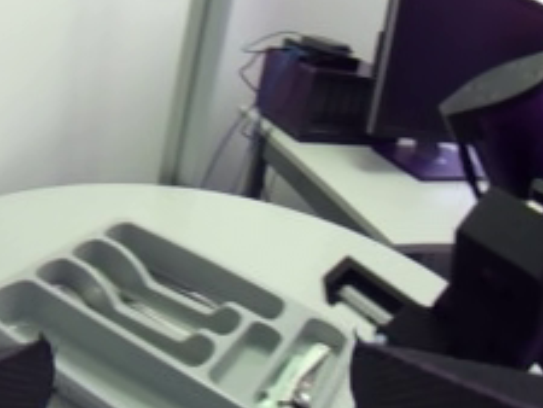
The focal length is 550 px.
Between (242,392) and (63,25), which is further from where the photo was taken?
(63,25)

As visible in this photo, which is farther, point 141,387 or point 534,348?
point 141,387

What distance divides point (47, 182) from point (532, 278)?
38.42 inches

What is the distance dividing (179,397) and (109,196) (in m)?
0.477

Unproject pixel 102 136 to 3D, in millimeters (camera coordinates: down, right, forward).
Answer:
(-147, -360, 1130)

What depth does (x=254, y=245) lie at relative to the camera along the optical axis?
2.863ft

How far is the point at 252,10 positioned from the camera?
5.582ft

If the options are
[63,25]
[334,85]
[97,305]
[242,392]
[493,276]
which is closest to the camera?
[493,276]

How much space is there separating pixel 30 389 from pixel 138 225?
0.654 metres

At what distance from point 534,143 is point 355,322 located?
54.1 centimetres

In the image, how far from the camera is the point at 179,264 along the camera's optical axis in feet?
2.330

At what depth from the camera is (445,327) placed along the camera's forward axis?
0.745ft

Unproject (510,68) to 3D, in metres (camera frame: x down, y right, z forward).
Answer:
(-0.069, 0.124, 0.257)

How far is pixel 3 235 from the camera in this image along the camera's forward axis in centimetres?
71.8

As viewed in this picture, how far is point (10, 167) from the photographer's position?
0.885 m

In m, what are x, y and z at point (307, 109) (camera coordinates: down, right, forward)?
(-0.238, 0.094, 1.373)

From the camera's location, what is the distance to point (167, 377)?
51.5 cm

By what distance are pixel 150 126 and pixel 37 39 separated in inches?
19.81

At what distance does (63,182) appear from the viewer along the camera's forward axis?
105.1cm

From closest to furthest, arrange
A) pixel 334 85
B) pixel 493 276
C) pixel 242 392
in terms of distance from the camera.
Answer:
pixel 493 276 → pixel 242 392 → pixel 334 85

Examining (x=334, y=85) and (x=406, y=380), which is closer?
(x=406, y=380)

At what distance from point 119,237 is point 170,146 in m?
0.325

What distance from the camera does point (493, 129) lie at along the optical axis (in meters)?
0.237
